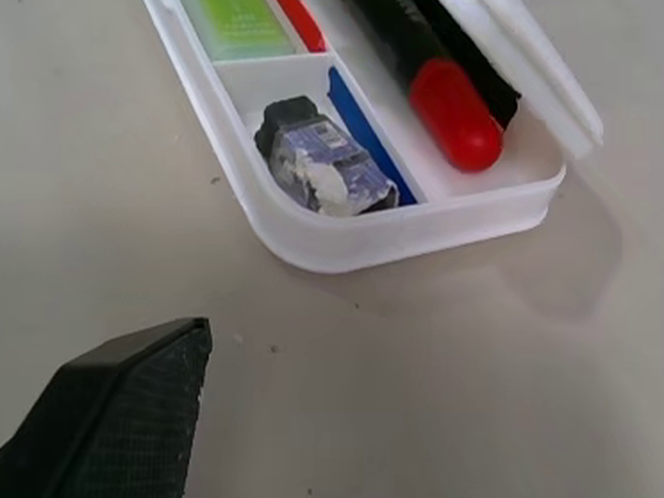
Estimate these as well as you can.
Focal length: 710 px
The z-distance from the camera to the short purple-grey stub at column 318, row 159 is 17.4 centimeters.
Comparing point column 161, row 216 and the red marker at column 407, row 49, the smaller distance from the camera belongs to point column 161, row 216.
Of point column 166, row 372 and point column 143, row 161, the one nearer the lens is point column 166, row 372.
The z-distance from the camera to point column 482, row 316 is 17.4 centimeters.
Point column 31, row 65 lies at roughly 20.9 centimeters from the camera.
